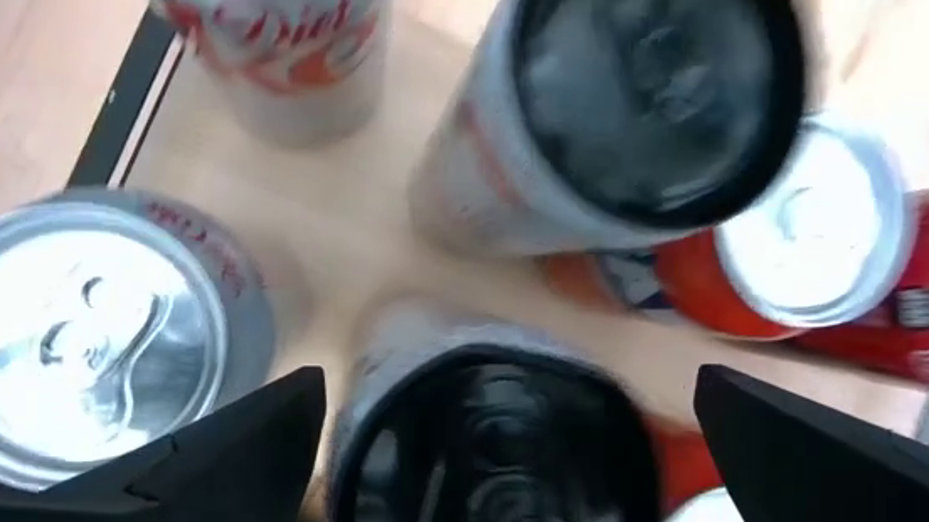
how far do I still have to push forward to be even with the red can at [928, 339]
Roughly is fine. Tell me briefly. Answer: Roughly 4 cm ahead of the tips.
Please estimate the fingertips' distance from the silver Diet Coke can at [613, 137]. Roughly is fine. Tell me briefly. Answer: About 5 cm straight-line.
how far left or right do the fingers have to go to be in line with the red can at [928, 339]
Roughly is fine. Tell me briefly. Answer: Looks like 12 cm right.
